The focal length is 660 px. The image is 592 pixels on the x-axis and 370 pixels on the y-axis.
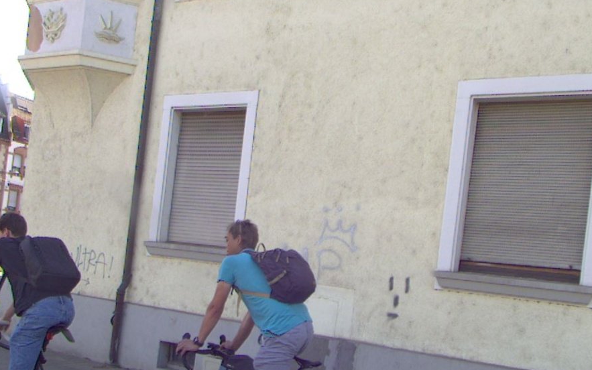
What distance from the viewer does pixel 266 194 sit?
805 cm

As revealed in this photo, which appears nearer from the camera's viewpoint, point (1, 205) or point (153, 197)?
point (153, 197)

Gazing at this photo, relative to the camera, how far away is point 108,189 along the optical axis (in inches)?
370

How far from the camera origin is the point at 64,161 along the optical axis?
9.97 meters

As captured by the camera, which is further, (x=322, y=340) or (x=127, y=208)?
(x=127, y=208)

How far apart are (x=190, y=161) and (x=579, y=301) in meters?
5.13

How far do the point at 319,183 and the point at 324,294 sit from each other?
3.36 meters

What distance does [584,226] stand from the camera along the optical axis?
21.0 ft

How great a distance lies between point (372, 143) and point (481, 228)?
1.49m

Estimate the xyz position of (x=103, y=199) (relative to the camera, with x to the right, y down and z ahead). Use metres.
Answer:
(-2.75, 0.20, 9.43)

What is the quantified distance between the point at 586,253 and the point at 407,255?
1723 millimetres

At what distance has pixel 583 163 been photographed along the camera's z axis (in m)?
6.51

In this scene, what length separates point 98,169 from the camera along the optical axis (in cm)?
956

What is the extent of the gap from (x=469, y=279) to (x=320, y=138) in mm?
2362

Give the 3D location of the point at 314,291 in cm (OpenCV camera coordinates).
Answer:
(12, 67, 428)

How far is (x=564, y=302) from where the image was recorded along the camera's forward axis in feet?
20.1

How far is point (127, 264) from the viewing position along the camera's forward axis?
8.82 metres

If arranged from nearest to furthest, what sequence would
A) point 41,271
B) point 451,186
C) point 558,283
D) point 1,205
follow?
point 41,271 < point 558,283 < point 451,186 < point 1,205

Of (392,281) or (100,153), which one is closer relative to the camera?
(392,281)

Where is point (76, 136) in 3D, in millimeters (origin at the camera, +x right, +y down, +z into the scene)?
(-3260, -679, 9933)

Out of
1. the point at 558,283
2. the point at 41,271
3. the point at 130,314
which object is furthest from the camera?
the point at 130,314

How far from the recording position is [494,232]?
22.2ft

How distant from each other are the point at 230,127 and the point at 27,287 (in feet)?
15.6
